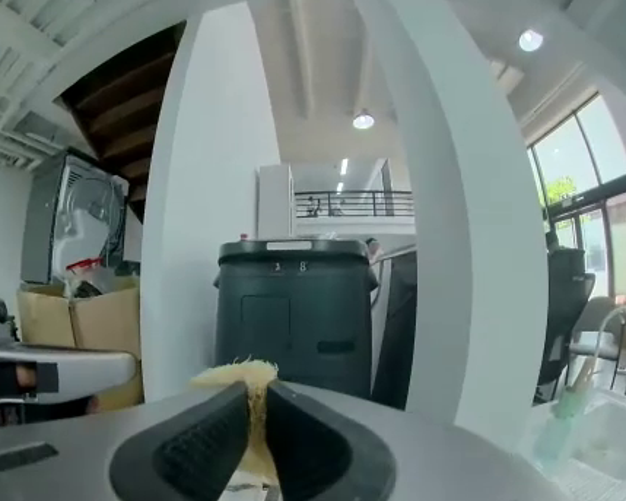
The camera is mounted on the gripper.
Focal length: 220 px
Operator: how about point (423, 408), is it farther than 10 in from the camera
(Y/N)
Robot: Y.
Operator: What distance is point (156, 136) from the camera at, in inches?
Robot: 26.5 in.
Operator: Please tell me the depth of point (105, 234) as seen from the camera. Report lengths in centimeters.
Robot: 105.4 cm.
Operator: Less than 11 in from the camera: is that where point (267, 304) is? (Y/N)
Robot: N.
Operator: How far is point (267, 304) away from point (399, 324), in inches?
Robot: 23.3 in.
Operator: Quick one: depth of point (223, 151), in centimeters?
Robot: 115.0 cm.
